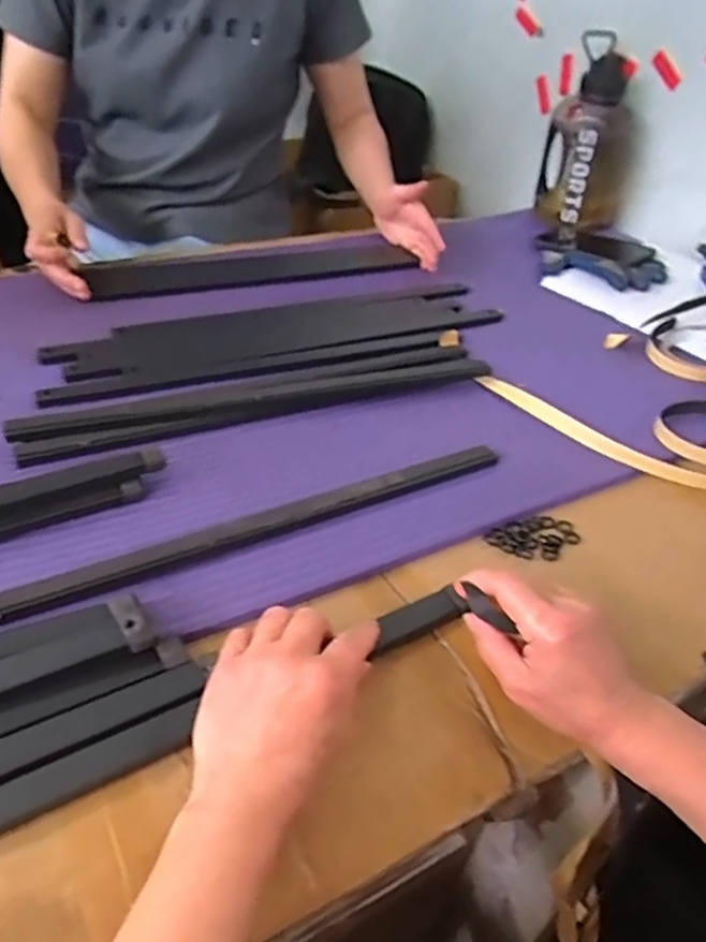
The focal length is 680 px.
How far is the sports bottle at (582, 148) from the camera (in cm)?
104.5
